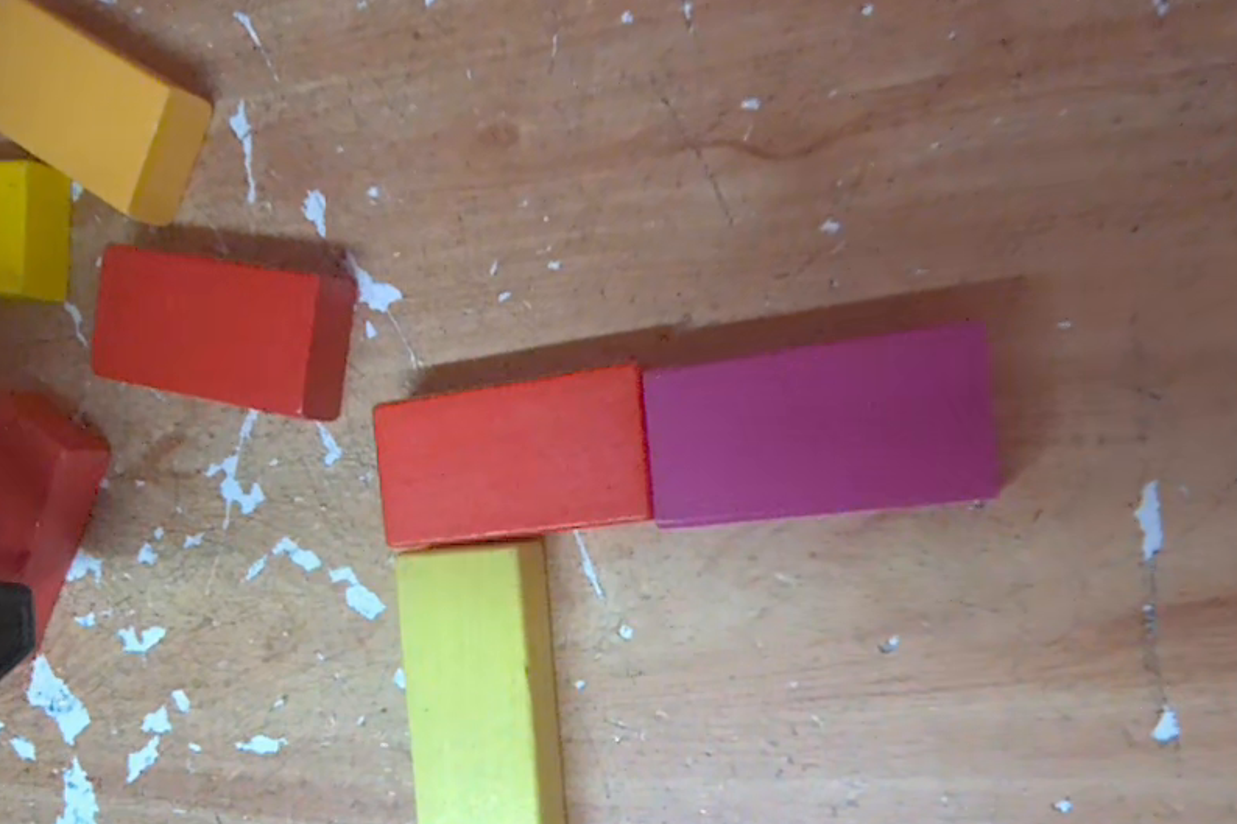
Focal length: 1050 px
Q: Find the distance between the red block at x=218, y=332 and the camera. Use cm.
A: 23.2 centimeters.
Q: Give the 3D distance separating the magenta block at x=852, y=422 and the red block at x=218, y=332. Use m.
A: 0.138 meters.
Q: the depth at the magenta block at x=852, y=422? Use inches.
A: 7.3 inches.
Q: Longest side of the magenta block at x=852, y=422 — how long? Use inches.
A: 2.4 inches.
